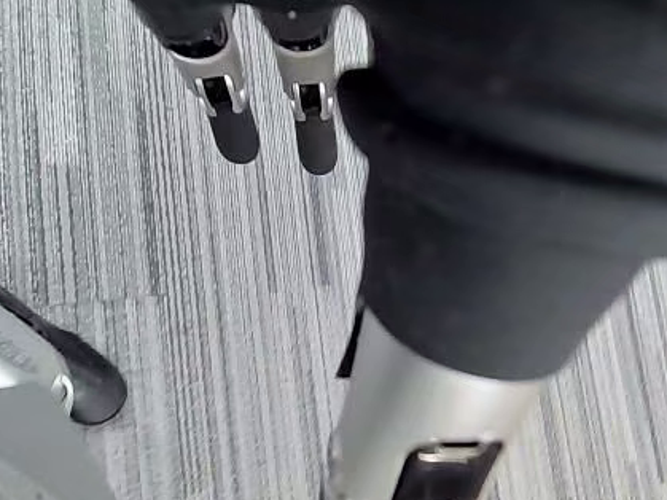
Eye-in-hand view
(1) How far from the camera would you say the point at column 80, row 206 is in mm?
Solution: Around 552 millimetres
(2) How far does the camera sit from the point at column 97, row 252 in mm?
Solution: Around 550 millimetres
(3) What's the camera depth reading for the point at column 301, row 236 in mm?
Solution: Around 631 millimetres
